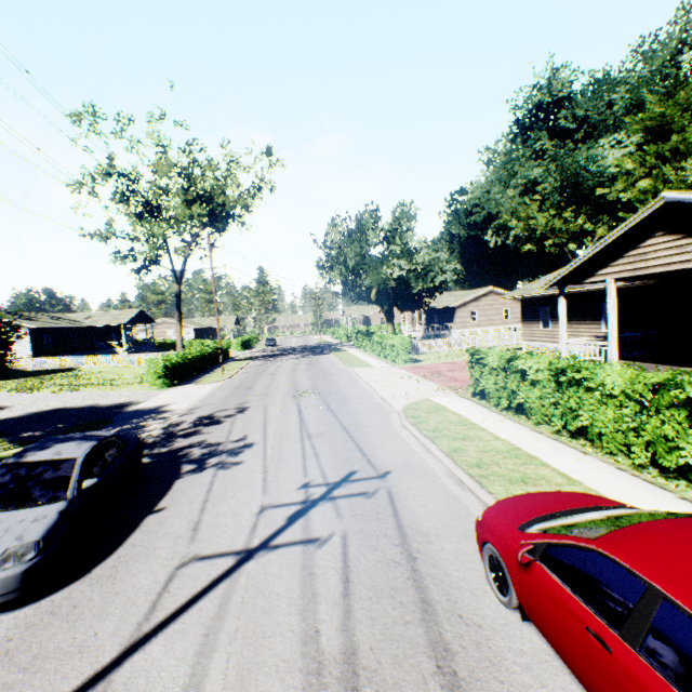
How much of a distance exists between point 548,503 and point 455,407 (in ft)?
28.3

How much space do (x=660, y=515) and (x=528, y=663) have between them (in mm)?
2081

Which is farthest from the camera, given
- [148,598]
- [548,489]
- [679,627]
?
[548,489]

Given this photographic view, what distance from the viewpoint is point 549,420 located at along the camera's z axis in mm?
10844

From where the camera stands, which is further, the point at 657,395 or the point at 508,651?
the point at 657,395

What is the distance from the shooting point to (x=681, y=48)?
4134cm

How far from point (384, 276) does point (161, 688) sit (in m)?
27.2

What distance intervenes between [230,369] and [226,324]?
47009mm

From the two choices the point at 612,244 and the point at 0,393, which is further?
the point at 0,393

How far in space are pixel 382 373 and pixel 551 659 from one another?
1888cm

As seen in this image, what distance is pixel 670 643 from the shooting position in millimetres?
2443

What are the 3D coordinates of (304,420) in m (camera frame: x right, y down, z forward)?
(-1.61, 2.86, 13.38)

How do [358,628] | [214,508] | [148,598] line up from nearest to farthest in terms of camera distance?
[358,628] → [148,598] → [214,508]

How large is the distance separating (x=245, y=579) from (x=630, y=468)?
318 inches

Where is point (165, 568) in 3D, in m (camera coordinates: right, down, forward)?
(-2.90, 3.57, 5.57)

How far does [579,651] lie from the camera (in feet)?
10.1

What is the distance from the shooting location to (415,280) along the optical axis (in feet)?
101

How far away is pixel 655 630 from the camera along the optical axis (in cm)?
255

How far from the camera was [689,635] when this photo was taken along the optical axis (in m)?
2.37

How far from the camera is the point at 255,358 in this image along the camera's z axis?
136 ft

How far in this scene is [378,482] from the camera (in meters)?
7.88

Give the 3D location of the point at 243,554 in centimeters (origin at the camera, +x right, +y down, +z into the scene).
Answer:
(-170, 347, 576)
